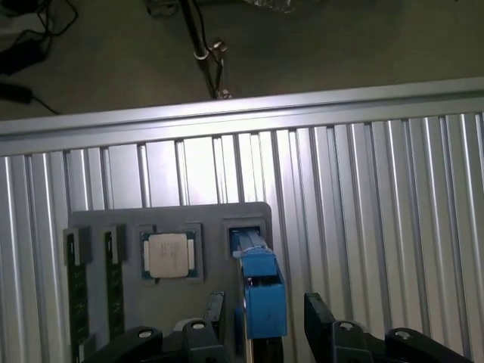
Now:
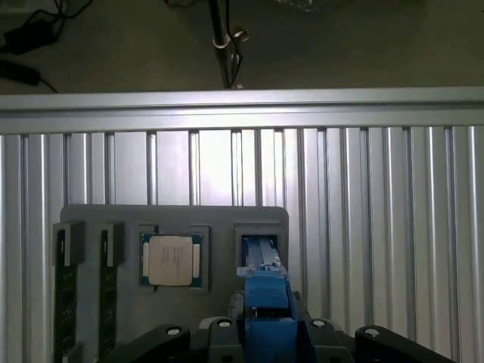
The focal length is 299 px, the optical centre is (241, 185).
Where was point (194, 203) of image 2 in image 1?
[184, 204]
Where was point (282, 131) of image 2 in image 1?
[258, 134]
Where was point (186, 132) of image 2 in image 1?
[172, 142]
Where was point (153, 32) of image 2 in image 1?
[138, 43]
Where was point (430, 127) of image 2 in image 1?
[389, 121]
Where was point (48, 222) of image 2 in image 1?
[55, 228]
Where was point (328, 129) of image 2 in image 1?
[298, 130]
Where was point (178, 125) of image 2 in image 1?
[164, 135]
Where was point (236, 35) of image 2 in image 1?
[215, 46]
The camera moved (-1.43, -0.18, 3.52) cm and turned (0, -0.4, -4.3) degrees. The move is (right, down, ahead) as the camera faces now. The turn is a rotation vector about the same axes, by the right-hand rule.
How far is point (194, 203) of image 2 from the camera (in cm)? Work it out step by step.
In image 1: (184, 204)
Lens distortion: small
Corrected for the turn = (184, 204) rotated by (0, 0.4, 4.3) degrees = (185, 200)
Disparity in x = 185 − 194 = -9 px, too small to triangulate
Depth by eye ≈ 27.1 cm
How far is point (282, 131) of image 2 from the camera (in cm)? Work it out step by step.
In image 1: (258, 134)
Lens distortion: small
Corrected for the turn = (258, 134) rotated by (0, 0.4, 4.3) degrees = (264, 135)
Disparity in x = 264 − 282 = -18 px
Pixels from centre = 264 − 241 = 23 px
Depth = (focal length × move right − pixels from centre × move ahead) ÷ disparity = (299 × (-1.43) − 23 × 3.52) ÷ (-18) = (-427.57 − 80.96) ÷ (-18) = -508.53 ÷ (-18) = 28.3 cm
